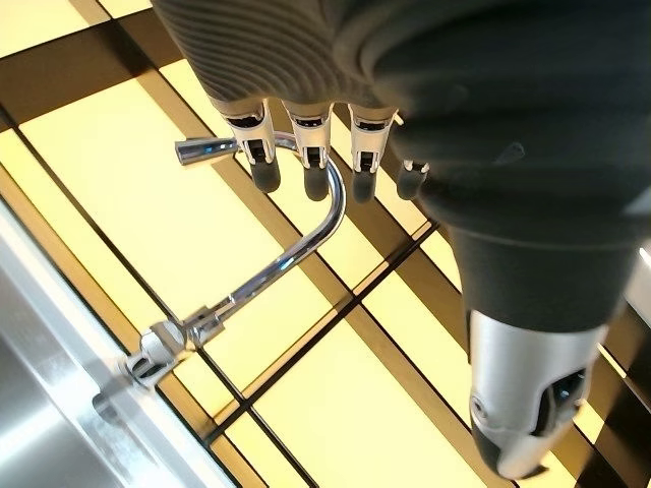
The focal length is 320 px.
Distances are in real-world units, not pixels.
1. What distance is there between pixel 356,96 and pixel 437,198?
0.035m.
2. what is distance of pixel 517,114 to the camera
0.051m.
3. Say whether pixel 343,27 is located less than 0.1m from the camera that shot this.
Yep.
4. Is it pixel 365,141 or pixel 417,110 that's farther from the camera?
Pixel 365,141.
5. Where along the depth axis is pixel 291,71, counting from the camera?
0.075m.
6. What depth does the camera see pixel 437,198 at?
0.070m.
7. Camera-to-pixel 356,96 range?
0.081m.
